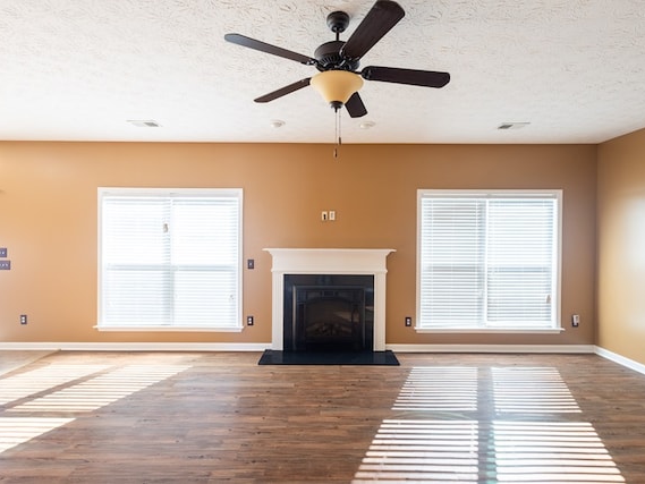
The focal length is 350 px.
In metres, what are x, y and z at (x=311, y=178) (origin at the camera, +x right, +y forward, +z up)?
(-0.14, 4.38, 0.78)

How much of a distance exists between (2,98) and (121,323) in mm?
2615

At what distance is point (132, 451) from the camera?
228 cm

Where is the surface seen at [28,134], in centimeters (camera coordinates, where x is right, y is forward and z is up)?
(-334, 404, 122)

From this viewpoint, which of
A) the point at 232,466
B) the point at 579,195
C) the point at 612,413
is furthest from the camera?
the point at 579,195

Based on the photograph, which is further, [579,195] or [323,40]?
[579,195]

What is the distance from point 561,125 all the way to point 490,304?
6.98 feet

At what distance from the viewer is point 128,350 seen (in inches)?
172

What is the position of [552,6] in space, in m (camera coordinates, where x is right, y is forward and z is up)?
(1.19, 1.83, 1.22)

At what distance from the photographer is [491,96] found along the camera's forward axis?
115 inches

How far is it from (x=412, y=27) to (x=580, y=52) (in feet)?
3.81

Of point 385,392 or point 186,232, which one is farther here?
point 186,232

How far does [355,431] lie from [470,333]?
7.96ft

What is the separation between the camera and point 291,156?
14.3 ft

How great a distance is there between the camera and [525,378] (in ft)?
11.6

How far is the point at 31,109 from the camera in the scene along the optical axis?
3.28 metres

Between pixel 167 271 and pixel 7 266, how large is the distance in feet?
6.31

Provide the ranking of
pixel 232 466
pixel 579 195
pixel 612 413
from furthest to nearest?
pixel 579 195
pixel 612 413
pixel 232 466

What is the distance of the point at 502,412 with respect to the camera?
9.29 feet

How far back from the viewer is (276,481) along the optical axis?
2.01 metres

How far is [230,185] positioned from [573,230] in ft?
13.9

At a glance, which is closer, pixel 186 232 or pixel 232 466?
pixel 232 466

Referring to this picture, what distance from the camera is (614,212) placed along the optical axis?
4033 mm
